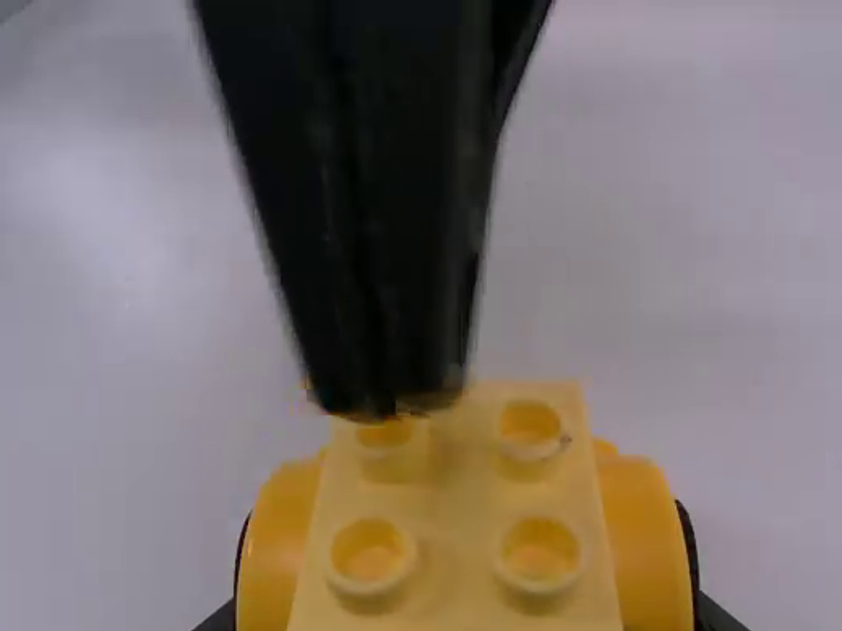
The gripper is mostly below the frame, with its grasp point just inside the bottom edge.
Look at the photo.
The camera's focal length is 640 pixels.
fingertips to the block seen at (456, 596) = 3.9 centimetres
